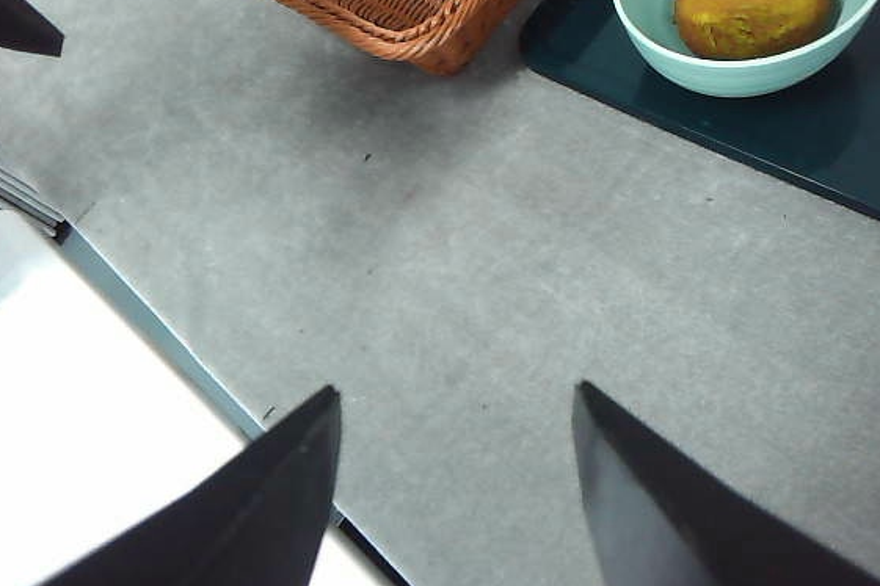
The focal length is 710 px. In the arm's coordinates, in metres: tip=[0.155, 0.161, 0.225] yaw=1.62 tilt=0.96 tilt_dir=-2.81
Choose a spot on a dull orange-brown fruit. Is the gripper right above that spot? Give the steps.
Dull orange-brown fruit: at (755, 0)
Spot straight below the gripper: (637, 553)
Error right in the image ≈ 0.090 m
Error up in the image ≈ 0.226 m
Image right, in the arm's axes = (cos(yaw), sin(yaw)) = (cos(1.62), sin(1.62)) = (-0.049, 0.999)
Image up, in the arm's axes = (-sin(yaw), cos(yaw)) = (-0.999, -0.049)
Move = error right × image right + error up × image up = 0.090 × (-0.049, 0.999) + 0.226 × (-0.999, -0.049) = (-0.230, 0.079) m
Target = tip + move = (0.155, 0.161) + (-0.230, 0.079) = (-0.075, 0.240) m
Distance to move = √((-0.230)² + 0.079²) = 0.243 m
Lined up (within 0.02 m)? 0.243 ≥ 0.02, so no
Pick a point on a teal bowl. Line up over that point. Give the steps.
Teal bowl: at (739, 75)
Spot straight below the gripper: (637, 553)
Error right in the image ≈ 0.076 m
Error up in the image ≈ 0.185 m
Image right, in the arm's axes = (cos(yaw), sin(yaw)) = (cos(1.62), sin(1.62)) = (-0.049, 0.999)
Image up, in the arm's axes = (-sin(yaw), cos(yaw)) = (-0.999, -0.049)
Move = error right × image right + error up × image up = 0.076 × (-0.049, 0.999) + 0.185 × (-0.999, -0.049) = (-0.189, 0.067) m
Target = tip + move = (0.155, 0.161) + (-0.189, 0.067) = (-0.034, 0.228) m
Distance to move = √((-0.189)² + 0.067²) = 0.201 m
Already lined up (within 0.02 m)? 0.201 ≥ 0.02, so no
